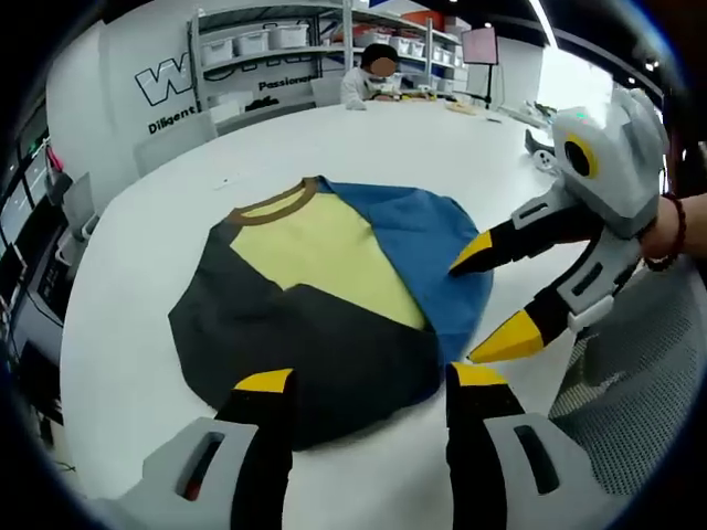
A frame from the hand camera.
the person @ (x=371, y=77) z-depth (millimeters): 1245
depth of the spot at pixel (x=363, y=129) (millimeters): 595
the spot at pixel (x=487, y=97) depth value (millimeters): 1419
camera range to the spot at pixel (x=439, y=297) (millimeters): 172
